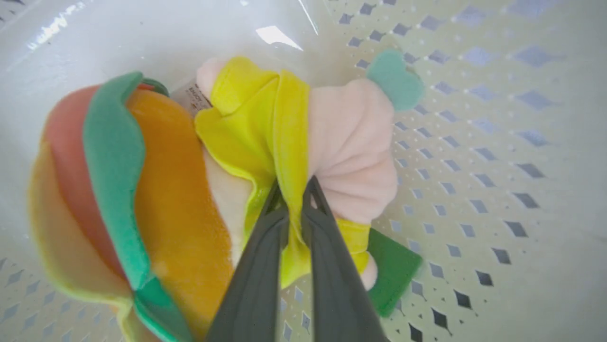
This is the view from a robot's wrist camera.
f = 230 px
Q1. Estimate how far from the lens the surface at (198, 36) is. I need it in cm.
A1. 13.7

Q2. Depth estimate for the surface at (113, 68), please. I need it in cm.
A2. 13.6

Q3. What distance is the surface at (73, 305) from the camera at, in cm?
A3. 15.3

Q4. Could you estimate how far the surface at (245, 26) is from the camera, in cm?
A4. 13.9

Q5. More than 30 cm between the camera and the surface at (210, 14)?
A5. nope

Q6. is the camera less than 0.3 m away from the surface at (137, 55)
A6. yep

